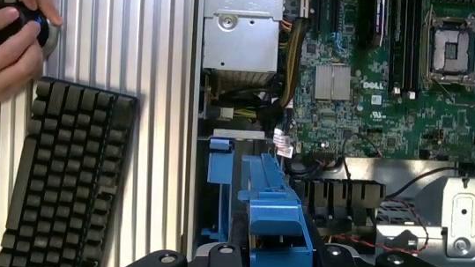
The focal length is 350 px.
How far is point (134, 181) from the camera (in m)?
0.461
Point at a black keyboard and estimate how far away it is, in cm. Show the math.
Position in the image: (68, 181)
Opposite edges: (11, 200), (109, 222)
Size in the image = √((109 − 11)² + (222 − 200)²) = 100 px
Physical size ≈ 12.1 cm
Depth = focal length × physical size / size in the image = 350 × 12.1 / 100 = 42.4 cm
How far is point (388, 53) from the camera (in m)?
0.447
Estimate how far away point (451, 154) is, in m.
0.452
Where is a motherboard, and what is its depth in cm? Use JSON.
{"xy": [425, 86], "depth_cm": 44.9}
